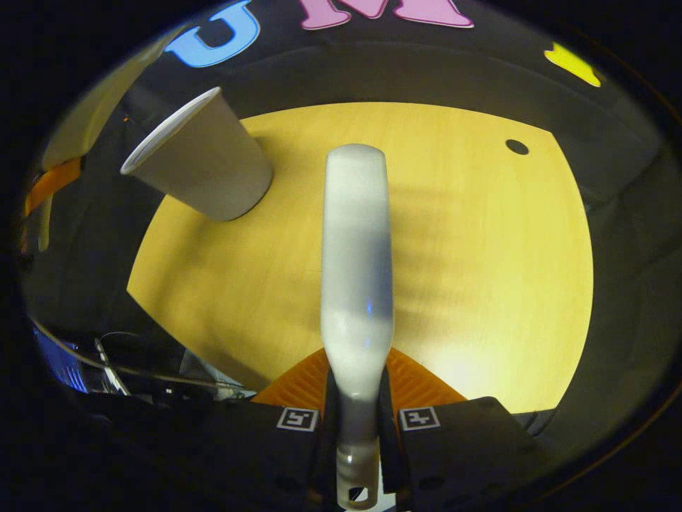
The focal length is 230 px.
Q1. So which is further, the point at <418, 408> or the point at <504, 180>?
A1. The point at <504, 180>.

Q2. How far off is the point at <452, 304> from whoever took this picture?
A2. 16.7 cm.

Q3. The point at <266, 425> nearer to the lens than the point at <499, 192>?
A3. Yes.

Q4. From the viewpoint of this shot, is the desk @ <479, 284> under 9 cm away?
A4. No.

Q5. I want to know how far the desk @ <479, 284> is from the point at <266, 425>.
A5. 18.6 cm.

Q6. need distance the point at <418, 408> to the point at <504, 180>
A6. 24.2 cm.

Q7. In the actual world, the point at <436, 274> is how far from the point at <452, 304>?
A7. 3.1 cm.

Q8. Is the separation between the point at <436, 274> and the camera under 34 cm?
A8. Yes.

